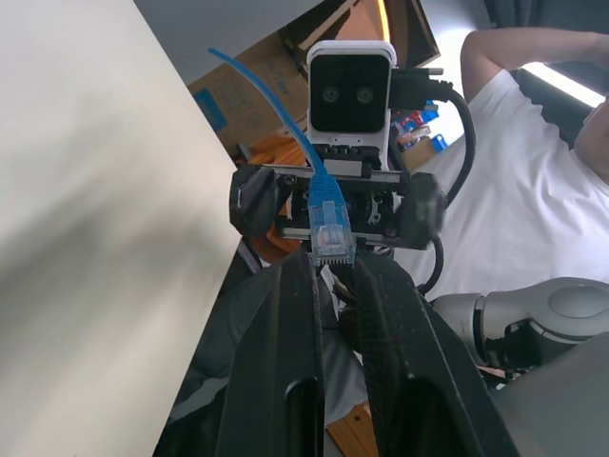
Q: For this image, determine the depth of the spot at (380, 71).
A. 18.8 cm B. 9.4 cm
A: A. 18.8 cm
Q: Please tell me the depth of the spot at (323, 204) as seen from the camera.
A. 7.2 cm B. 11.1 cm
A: B. 11.1 cm
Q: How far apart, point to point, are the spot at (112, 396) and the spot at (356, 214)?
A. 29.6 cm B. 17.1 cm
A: B. 17.1 cm
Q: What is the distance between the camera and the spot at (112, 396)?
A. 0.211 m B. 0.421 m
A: A. 0.211 m
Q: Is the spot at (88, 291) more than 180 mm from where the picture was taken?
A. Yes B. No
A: A. Yes
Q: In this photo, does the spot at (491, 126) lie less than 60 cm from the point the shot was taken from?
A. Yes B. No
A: B. No
